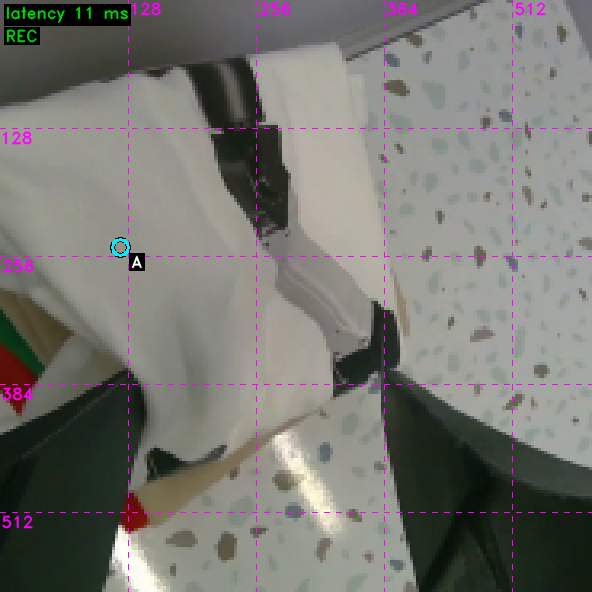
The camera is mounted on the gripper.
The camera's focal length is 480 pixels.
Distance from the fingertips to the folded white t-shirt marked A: 5.8 cm.
